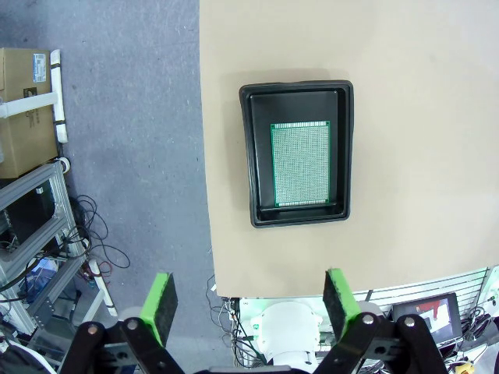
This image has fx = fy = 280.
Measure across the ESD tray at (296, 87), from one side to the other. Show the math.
True size ≈ 13.7 cm
Edge pixels: (246, 156), (352, 148)
Apparent size = √((352 − 246)² + (156 − 148)²) = 106 px
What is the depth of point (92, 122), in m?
1.22
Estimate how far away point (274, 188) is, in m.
0.39
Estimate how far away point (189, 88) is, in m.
1.15
